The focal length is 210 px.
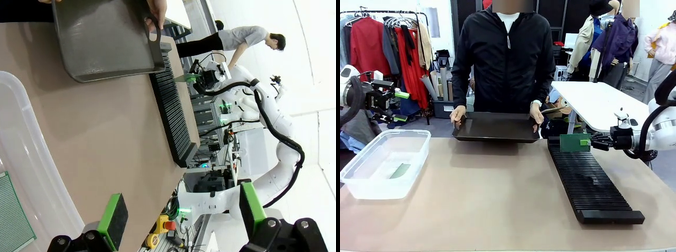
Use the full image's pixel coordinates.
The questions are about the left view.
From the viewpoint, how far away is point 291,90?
3745 mm

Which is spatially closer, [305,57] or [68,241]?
[68,241]

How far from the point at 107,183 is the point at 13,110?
0.964 ft

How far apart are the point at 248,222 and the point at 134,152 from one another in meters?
0.498

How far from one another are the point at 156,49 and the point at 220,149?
227.9 cm

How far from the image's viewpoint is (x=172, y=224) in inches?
31.56

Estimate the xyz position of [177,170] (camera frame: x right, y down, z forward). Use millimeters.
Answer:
(36, 176, 819)

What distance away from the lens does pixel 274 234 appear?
7.7 centimetres

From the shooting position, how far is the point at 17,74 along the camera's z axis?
0.282m

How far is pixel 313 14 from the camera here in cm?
300.5

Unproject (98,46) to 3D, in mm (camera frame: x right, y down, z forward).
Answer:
(-150, -176, 425)

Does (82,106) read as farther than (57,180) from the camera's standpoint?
Yes

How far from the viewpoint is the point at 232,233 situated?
9.727 feet

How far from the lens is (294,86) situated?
3.693 metres

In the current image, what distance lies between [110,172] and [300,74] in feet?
14.165

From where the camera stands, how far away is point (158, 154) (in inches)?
27.60

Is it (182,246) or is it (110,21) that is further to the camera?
(182,246)

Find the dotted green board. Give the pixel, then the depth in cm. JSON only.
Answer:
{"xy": [2, 214], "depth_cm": 21.8}
